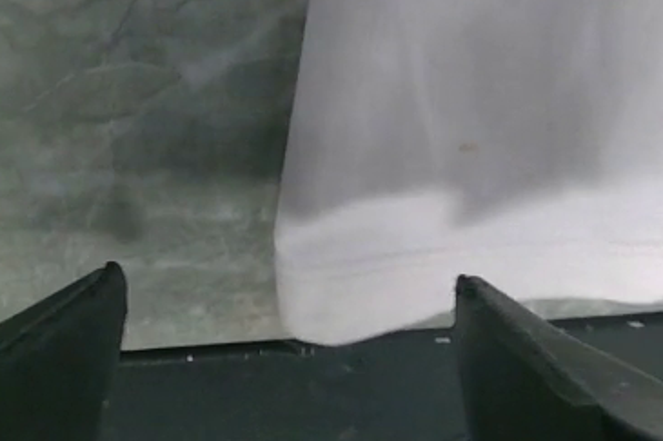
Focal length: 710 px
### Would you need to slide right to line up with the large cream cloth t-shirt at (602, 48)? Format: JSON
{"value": true}

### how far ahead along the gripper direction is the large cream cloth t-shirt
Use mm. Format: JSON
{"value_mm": 31}

